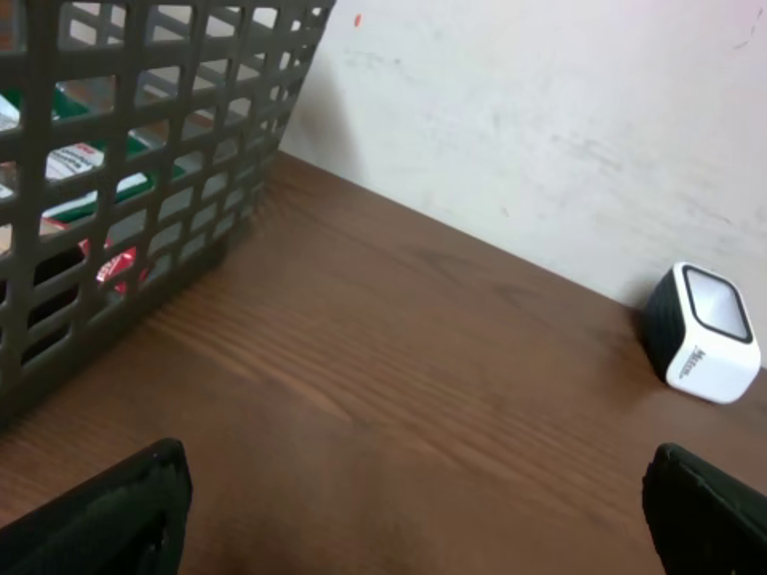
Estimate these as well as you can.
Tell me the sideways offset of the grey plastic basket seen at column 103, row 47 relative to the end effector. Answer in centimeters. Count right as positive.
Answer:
-9.7
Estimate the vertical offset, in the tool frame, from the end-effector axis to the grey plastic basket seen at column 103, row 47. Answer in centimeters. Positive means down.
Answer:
-6.9
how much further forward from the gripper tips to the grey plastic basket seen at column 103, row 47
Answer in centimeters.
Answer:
10.3
